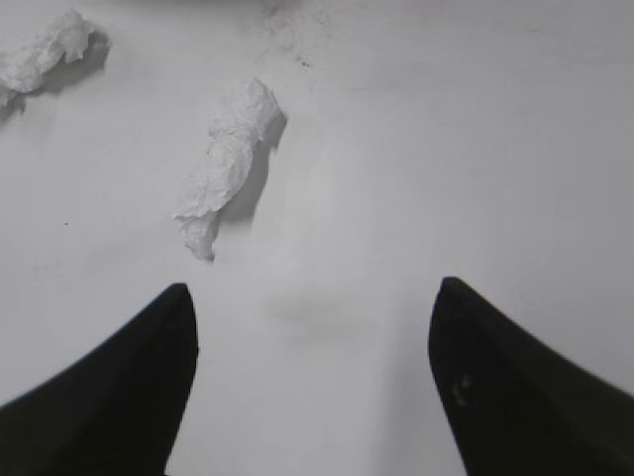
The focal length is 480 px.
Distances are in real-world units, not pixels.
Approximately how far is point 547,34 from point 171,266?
0.266 m

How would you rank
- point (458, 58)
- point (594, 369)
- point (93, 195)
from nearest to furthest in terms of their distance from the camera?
point (594, 369) < point (458, 58) < point (93, 195)

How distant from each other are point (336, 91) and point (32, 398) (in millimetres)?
261

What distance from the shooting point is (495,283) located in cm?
26.9

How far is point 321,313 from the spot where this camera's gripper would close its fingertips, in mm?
166

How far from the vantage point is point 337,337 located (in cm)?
28.1

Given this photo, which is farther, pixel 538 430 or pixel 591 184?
pixel 591 184

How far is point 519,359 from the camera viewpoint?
0.274 feet

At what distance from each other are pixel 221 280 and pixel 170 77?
0.142 metres

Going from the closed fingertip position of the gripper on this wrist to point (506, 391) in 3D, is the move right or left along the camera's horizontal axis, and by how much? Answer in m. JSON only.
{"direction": "right", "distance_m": 0.032}

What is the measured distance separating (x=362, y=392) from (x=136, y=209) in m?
0.182

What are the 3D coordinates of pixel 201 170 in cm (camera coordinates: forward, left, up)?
(31.0, 7.5, 3.2)

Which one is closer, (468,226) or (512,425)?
(512,425)

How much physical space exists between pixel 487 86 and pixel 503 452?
0.812ft

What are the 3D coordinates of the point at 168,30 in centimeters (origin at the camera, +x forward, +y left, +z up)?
(33.6, 10.3, 13.0)

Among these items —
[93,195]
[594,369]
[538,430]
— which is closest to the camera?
[538,430]

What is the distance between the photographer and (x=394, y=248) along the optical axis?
0.283 m

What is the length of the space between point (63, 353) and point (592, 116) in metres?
0.349

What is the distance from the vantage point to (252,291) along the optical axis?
0.295m

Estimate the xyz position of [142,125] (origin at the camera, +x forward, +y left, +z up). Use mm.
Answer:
(328, 119, 63)

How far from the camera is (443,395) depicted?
112mm

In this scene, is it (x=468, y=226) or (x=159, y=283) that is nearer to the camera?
(x=468, y=226)

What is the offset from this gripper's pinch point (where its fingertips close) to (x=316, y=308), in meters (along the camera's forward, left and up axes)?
(0.165, 0.000, -0.027)

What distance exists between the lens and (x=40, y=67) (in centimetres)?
33.0

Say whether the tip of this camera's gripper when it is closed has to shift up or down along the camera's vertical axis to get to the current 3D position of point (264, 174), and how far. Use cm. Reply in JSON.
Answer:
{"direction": "up", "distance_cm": 5.4}

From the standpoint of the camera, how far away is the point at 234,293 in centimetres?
29.7

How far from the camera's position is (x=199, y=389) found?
0.957ft
